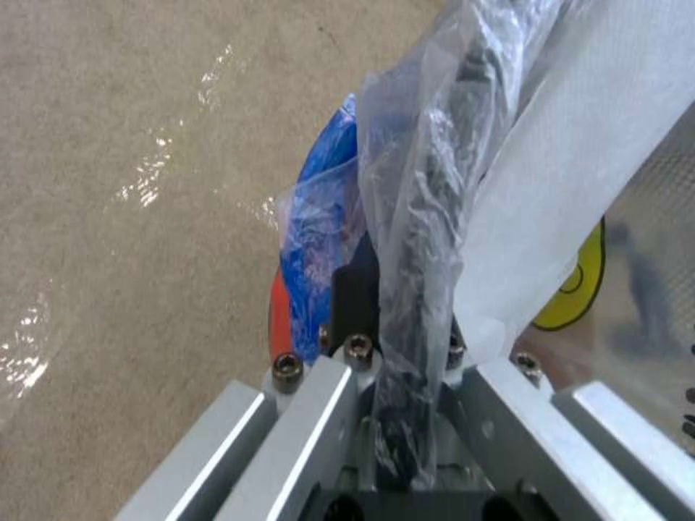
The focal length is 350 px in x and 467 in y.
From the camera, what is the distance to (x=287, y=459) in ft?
0.209

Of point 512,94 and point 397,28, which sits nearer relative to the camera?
point 512,94

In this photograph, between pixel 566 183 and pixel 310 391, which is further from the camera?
pixel 566 183

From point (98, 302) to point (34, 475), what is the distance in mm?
124

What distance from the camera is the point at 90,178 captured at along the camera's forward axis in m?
0.414

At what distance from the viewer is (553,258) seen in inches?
6.07

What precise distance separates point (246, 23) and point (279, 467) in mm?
655

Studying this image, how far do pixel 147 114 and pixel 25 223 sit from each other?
171 mm

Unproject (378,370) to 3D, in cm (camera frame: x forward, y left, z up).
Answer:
(9.3, -0.8, -2.2)

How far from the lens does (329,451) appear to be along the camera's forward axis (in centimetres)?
7.5

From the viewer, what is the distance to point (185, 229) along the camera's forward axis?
0.429 metres

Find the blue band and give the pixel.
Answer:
[322, 218]

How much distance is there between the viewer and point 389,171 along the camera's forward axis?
10.1cm

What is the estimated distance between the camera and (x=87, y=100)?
452 millimetres

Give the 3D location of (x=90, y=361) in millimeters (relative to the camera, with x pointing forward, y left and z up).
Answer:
(346, 253, -76)

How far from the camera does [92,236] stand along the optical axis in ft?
1.283

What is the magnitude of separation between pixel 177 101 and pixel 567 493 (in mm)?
553

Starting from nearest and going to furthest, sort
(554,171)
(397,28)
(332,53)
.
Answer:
(554,171)
(332,53)
(397,28)
